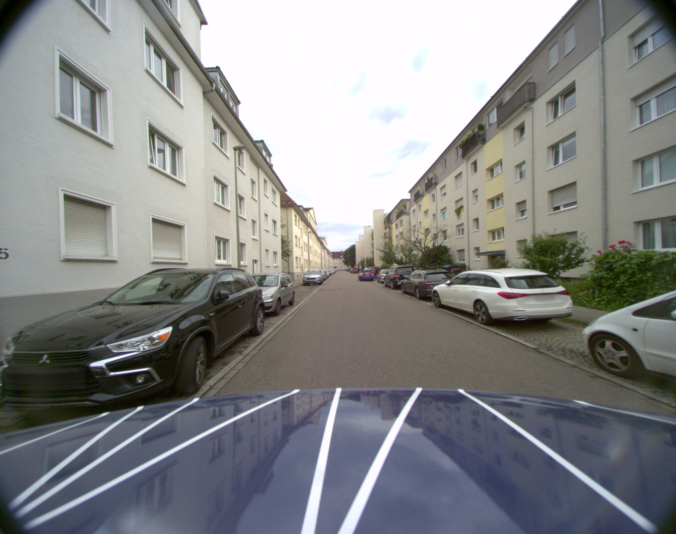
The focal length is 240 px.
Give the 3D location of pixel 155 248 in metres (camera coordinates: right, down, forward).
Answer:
(-6.28, -0.70, 8.09)

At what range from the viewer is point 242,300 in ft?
16.0

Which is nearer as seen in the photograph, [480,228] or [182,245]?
[182,245]

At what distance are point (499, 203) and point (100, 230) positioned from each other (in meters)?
24.7

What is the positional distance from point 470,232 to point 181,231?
24.1 m

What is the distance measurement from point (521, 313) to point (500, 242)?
16.8m

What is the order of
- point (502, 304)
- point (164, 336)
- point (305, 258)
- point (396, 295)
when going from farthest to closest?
point (305, 258)
point (396, 295)
point (502, 304)
point (164, 336)

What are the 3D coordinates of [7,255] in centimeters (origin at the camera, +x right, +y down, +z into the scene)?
(-614, -27, 440)

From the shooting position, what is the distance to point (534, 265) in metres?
11.6

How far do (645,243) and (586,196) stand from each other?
338 cm

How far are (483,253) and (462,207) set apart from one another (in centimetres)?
717

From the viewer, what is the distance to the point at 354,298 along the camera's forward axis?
13283 millimetres

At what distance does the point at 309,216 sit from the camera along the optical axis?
47.2 metres

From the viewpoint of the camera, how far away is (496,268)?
17518 millimetres

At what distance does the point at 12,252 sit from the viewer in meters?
4.46

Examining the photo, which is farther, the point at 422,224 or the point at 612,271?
the point at 422,224

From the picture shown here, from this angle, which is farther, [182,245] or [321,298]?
[321,298]

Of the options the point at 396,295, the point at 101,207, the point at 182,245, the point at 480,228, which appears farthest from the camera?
the point at 480,228

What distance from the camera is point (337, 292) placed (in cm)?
1651

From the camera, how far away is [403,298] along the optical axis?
13.4m

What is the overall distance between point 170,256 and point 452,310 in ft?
33.7

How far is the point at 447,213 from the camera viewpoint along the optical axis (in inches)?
1131

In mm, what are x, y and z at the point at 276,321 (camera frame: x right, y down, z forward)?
(-2061, 1701, 7734)
